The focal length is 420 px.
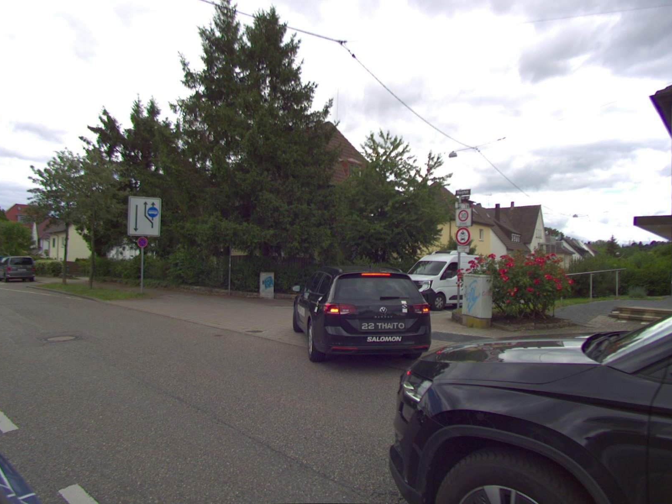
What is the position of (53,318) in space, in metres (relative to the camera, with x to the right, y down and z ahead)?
(-7.01, 1.59, 10.21)

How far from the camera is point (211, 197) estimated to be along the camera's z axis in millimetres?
17949

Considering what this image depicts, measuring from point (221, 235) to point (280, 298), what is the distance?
3.74 meters

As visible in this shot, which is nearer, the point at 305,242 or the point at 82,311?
the point at 82,311

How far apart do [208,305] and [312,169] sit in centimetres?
772

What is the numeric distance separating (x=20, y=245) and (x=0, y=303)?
73.0 m

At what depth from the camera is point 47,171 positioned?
22.4m

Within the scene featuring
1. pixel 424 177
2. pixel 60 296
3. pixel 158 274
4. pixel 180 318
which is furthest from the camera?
pixel 424 177

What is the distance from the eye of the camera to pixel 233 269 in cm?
1875

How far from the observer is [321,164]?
67.7 ft

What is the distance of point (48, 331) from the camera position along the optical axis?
333 inches

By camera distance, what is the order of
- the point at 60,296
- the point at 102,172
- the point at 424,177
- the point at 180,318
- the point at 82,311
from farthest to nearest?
the point at 424,177
the point at 102,172
the point at 60,296
the point at 82,311
the point at 180,318

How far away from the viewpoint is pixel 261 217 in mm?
19425

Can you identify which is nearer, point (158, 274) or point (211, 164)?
point (211, 164)

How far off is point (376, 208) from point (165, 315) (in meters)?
16.6

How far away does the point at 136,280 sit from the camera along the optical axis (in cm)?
2393

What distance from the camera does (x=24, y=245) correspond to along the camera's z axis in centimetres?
7144

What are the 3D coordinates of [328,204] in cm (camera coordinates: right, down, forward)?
(-36, -215, 1970)

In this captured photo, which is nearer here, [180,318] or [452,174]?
[180,318]

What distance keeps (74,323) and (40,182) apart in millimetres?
17897

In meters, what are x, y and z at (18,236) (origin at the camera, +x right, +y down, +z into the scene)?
(-56.16, -2.67, 72.72)

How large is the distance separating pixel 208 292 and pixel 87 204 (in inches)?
313

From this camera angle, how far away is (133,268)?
24.4m
